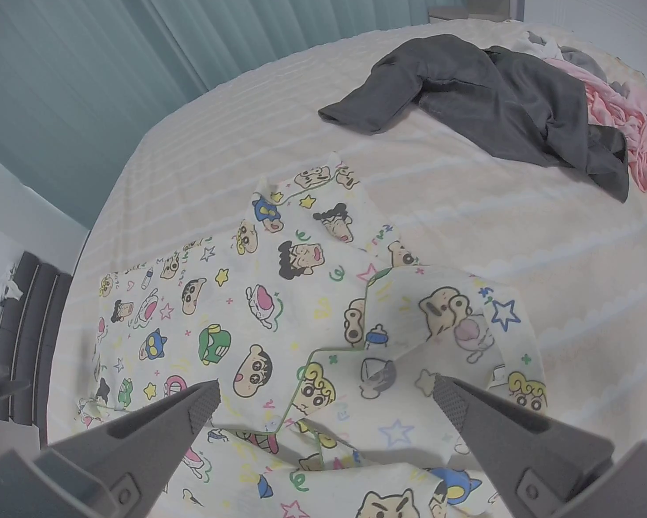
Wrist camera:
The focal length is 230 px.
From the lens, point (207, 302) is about 263mm away.
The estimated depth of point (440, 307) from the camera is 163mm.
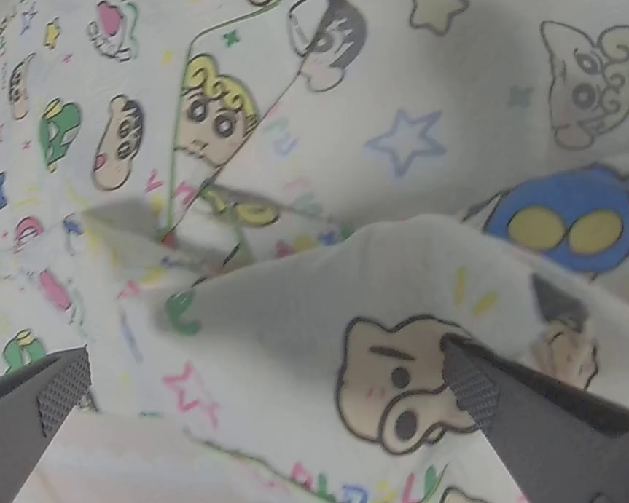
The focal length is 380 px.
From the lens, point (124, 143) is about 173mm away.
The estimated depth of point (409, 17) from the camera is 121mm.
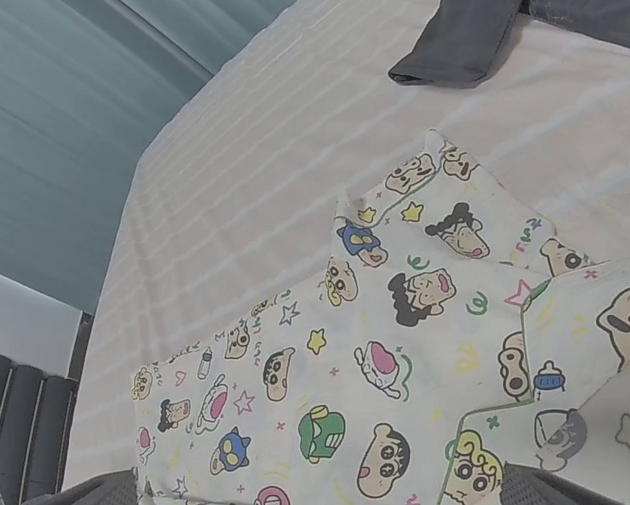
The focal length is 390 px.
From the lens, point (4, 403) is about 1515mm away.
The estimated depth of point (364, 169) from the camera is 431mm.
